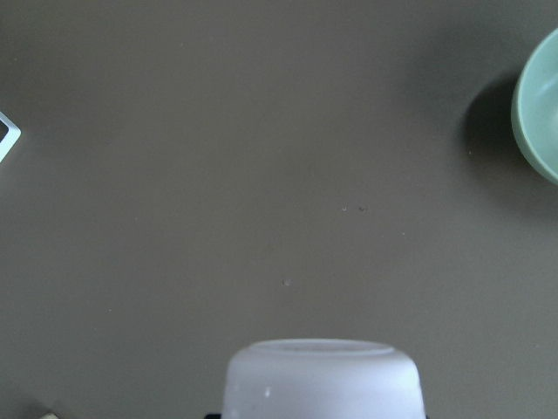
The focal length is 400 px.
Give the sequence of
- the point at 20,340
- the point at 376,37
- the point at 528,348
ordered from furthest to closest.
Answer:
the point at 20,340 → the point at 376,37 → the point at 528,348

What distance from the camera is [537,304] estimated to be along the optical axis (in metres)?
0.33

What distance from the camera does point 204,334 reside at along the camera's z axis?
369 millimetres

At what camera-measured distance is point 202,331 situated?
0.37 m

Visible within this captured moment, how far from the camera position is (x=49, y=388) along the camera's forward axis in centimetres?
39.1

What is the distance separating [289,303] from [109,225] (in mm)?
190

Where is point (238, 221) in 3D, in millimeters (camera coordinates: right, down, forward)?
(-38, 12, 371)

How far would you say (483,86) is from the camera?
1.126ft

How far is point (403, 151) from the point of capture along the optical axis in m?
0.35

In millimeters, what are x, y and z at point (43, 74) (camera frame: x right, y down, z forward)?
(-244, -137, 414)

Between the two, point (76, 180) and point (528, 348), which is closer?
point (528, 348)

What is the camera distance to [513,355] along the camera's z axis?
32.7cm

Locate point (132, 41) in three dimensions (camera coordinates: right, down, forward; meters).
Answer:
(-0.146, -0.165, 0.399)

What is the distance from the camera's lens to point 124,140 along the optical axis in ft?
1.29

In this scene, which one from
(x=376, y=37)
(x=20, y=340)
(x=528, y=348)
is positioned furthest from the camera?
(x=20, y=340)

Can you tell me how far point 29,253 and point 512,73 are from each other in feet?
1.57

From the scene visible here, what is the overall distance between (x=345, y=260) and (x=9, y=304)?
1.106 feet

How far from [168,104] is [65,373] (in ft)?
0.91

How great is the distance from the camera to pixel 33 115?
413 mm

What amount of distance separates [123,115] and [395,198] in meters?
0.27

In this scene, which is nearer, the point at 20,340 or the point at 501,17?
the point at 501,17

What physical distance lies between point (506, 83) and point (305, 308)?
0.26 metres

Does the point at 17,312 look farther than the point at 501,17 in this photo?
Yes
